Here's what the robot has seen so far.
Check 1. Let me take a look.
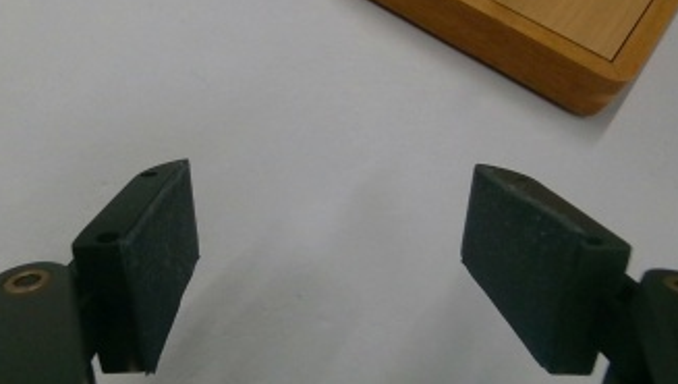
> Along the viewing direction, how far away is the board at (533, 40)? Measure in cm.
17.0 centimeters
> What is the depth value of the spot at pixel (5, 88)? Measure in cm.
15.1 centimeters
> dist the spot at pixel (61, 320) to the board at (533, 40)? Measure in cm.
17.1 centimeters
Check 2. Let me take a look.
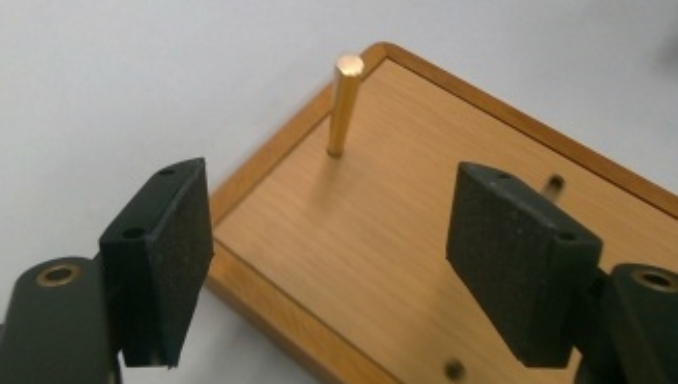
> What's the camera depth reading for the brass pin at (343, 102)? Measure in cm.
13.7 centimeters
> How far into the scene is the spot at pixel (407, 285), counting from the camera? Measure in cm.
13.0 centimeters
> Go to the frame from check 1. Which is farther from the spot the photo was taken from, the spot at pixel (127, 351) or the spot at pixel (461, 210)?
the spot at pixel (461, 210)
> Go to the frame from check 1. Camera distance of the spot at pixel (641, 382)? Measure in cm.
6.6 centimeters
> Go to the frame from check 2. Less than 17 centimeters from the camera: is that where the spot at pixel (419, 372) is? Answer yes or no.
yes
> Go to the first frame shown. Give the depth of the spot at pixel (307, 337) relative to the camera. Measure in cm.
12.2 centimeters
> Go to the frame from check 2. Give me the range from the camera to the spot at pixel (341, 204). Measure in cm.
14.2 centimeters
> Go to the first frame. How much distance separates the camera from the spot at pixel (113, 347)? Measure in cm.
7.2 centimeters
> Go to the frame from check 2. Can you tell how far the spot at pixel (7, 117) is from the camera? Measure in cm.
16.8 centimeters
